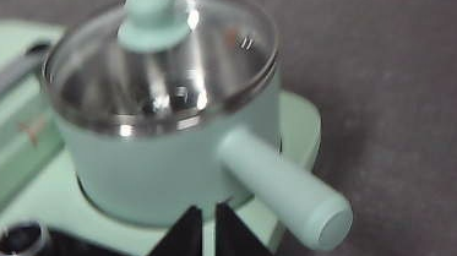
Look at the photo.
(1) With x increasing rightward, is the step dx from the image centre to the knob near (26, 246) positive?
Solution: No.
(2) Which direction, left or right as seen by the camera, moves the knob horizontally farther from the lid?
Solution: Left.
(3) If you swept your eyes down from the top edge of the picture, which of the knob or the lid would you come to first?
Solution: The lid.
